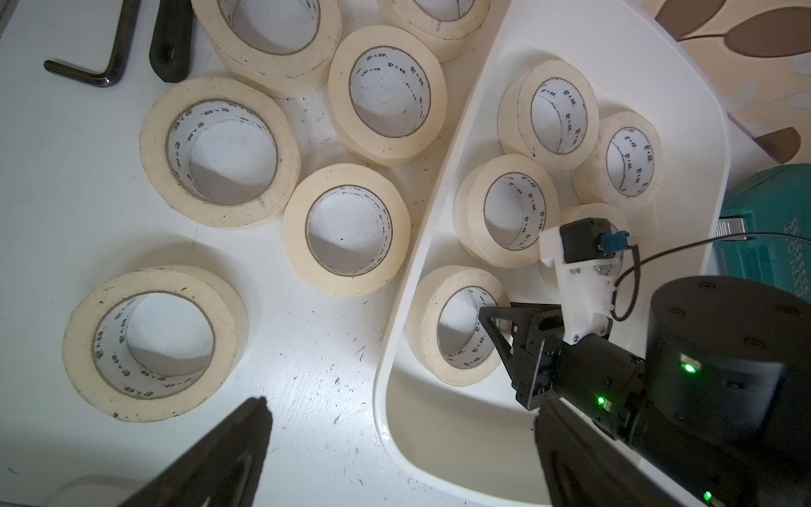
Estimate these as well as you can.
left or right of the jaws: the bent hex key seen at [86, 74] Hmm, left.
Would the hand remain short of the bent hex key seen at [86, 74] following a 90 millimetres forward move along its axis? yes
